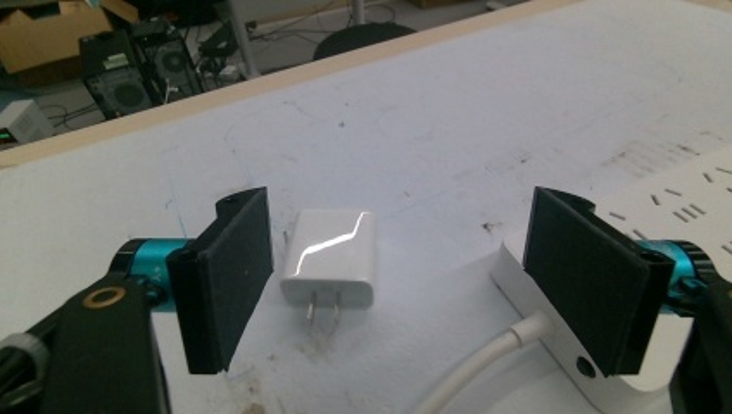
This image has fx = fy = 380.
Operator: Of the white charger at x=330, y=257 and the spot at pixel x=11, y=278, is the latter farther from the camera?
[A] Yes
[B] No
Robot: [A]
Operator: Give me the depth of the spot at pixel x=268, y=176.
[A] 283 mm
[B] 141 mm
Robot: [A]
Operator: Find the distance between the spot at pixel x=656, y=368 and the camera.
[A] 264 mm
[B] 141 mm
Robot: [B]
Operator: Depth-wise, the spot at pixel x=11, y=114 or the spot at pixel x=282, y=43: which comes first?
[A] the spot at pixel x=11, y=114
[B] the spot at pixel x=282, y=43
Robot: [A]
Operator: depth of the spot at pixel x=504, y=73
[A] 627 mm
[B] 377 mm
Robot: [B]
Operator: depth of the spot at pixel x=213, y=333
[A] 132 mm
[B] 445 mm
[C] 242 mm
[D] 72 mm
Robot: [D]
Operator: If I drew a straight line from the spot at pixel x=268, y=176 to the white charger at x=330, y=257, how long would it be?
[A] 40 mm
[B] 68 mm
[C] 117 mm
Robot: [C]
